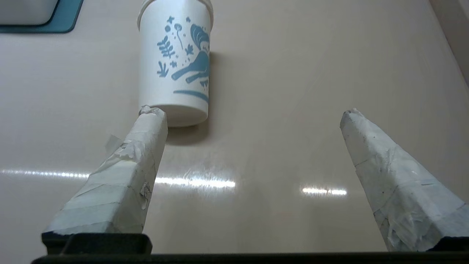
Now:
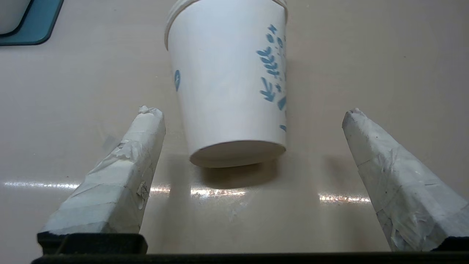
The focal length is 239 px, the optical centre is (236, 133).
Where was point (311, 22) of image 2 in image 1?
[276, 23]
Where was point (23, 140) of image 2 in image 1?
[61, 101]
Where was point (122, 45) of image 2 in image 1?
[131, 35]
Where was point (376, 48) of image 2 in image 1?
[322, 45]
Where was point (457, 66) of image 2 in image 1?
[379, 60]
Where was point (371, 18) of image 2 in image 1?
[322, 22]
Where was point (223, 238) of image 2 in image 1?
[200, 166]
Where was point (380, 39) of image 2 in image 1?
[326, 38]
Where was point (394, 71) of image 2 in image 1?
[333, 61]
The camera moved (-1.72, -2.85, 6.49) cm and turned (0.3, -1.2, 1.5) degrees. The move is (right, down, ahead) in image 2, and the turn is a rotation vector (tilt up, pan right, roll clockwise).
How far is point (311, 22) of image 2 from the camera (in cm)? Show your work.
Same point in image 1: (276, 23)
Lens distortion: small
Without the rotation = (276, 23) rotated by (-0.3, 1.2, -1.5) degrees = (278, 23)
Shift in x = 278 - 311 = -33 px
Pixels from centre = 278 - 236 = 42 px
Depth = (focal length × move right - pixels from centre × move ahead) / shift = (239 × (-1.72) - 42 × 6.49) / (-33) = (-411.08 - 272.58) / (-33) = -683.66 / (-33) = 20.7 cm
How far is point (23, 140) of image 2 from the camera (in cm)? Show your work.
Same point in image 1: (61, 101)
Lens distortion: small
Without the rotation = (61, 101) rotated by (-0.3, 1.2, -1.5) degrees = (68, 107)
Shift in x = 68 - 23 = 45 px
Pixels from centre = 68 - 236 = -168 px
Depth = (focal length × move right - pixels from centre × move ahead) / shift = (239 × (-1.72) - (-168) × 6.49) / 45 = (-411.08 - (-1090.32)) / 45 = 679.24 / 45 = 15.1 cm
